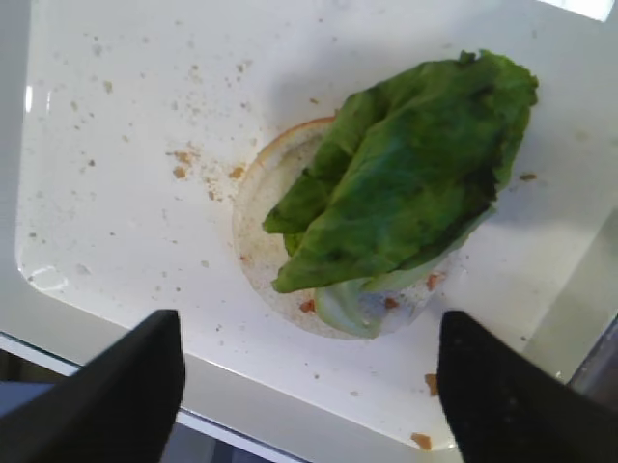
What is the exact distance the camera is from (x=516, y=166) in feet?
0.57

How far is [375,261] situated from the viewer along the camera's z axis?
6.00 inches

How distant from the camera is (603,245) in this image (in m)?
0.17

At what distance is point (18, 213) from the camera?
224 mm

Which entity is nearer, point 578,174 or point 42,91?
point 578,174

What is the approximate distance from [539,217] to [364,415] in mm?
122

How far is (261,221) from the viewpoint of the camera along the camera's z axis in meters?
0.18

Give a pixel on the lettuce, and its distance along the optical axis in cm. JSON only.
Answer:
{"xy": [406, 184], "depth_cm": 14.8}

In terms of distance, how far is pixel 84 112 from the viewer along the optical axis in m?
0.20

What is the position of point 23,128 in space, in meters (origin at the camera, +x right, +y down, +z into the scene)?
(-0.125, -0.038, 0.206)

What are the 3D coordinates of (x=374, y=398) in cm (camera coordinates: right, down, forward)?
(2.9, 8.5, 22.1)

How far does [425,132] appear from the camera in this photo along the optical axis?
13.9 cm

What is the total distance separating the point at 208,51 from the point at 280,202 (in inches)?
2.51

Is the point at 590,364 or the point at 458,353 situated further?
the point at 590,364

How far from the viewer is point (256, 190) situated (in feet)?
0.59

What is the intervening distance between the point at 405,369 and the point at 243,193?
0.11 metres

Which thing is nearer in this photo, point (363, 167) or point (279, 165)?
point (363, 167)

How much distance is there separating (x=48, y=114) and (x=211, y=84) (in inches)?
2.98
